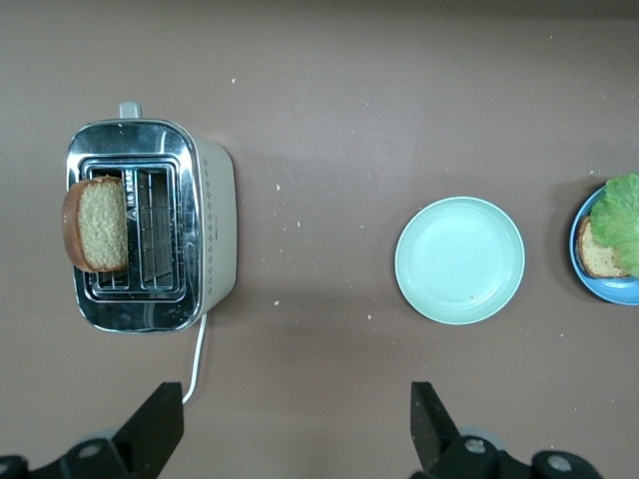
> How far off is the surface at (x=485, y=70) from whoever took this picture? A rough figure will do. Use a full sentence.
Seen from the camera, the surface at (x=485, y=70) lies at a depth of 0.58 meters.
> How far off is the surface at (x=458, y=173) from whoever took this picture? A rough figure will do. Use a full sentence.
Seen from the camera, the surface at (x=458, y=173) lies at a depth of 0.59 meters.
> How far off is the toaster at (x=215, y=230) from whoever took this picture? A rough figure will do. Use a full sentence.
Seen from the camera, the toaster at (x=215, y=230) lies at a depth of 0.49 meters.
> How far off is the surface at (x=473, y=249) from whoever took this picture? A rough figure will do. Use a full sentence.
Seen from the camera, the surface at (x=473, y=249) lies at a depth of 0.60 meters.
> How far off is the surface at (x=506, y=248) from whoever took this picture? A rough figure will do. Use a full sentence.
Seen from the camera, the surface at (x=506, y=248) lies at a depth of 0.59 meters.
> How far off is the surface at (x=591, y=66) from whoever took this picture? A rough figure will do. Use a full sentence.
Seen from the camera, the surface at (x=591, y=66) lies at a depth of 0.57 meters.
